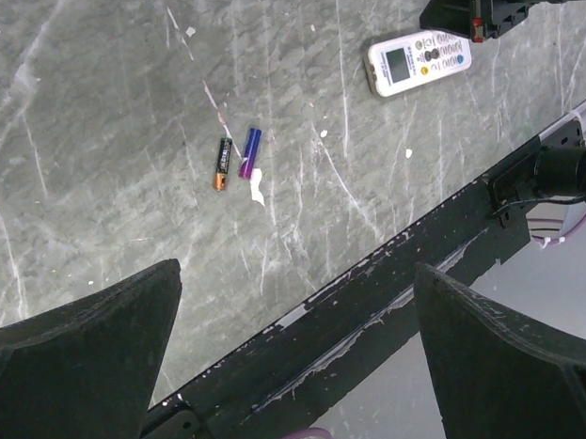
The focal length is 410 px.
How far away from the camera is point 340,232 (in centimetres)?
40.4

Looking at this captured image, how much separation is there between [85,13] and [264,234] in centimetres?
21.4

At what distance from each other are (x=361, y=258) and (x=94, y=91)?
0.279 meters

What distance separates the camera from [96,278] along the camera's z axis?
1.026 feet

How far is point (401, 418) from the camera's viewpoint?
0.463 meters

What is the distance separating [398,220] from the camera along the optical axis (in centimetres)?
43.5

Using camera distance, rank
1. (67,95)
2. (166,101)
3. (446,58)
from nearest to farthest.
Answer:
1. (67,95)
2. (166,101)
3. (446,58)

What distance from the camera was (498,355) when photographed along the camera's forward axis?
3.15 inches

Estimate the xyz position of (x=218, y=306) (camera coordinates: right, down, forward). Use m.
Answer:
(-0.064, 0.076, 0.357)

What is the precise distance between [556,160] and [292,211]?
1.149ft

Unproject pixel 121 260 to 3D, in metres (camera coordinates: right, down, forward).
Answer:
(-0.132, 0.032, 0.319)

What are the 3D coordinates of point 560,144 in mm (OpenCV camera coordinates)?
(363, -102, 532)

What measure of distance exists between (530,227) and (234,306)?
16.46 inches

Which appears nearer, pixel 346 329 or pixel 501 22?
pixel 501 22

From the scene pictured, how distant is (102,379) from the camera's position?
0.318 feet

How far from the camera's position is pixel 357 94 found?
15.62 inches

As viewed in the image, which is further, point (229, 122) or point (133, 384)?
point (229, 122)

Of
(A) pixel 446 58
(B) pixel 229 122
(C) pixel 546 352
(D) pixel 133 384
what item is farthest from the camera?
(A) pixel 446 58

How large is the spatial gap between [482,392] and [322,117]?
32.4 centimetres

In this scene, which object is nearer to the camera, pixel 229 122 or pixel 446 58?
pixel 229 122

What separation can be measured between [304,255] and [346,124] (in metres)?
0.133

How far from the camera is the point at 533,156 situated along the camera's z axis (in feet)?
1.662

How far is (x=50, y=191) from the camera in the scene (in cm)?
29.4
